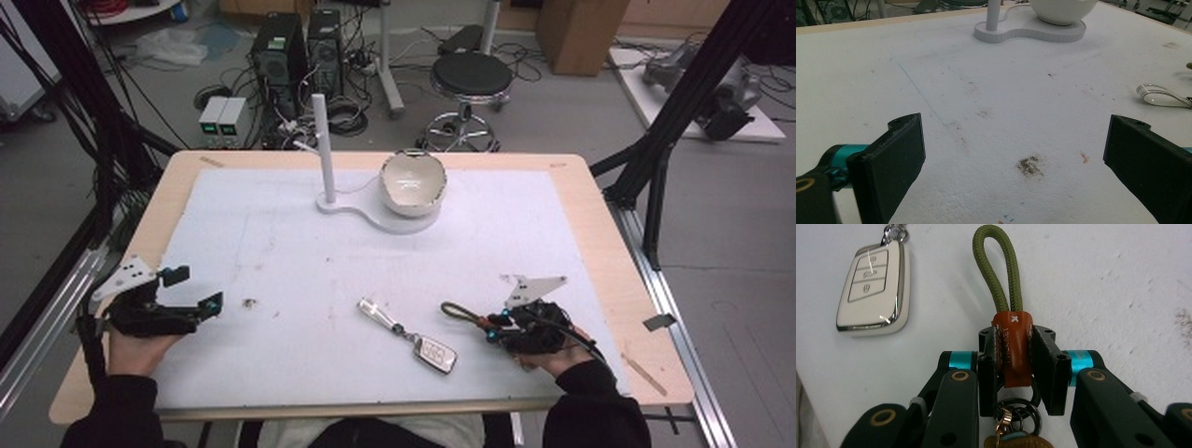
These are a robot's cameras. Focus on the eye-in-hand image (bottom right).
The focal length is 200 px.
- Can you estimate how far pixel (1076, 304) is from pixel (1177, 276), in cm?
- 7.8 centimetres.
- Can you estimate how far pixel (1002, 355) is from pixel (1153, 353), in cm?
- 9.9 centimetres.
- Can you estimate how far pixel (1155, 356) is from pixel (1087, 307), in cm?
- 4.9 centimetres.
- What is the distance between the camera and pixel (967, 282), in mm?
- 143 millimetres.
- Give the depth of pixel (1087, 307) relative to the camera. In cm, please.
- 13.5 centimetres.
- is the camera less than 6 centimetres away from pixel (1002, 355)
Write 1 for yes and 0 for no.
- 0
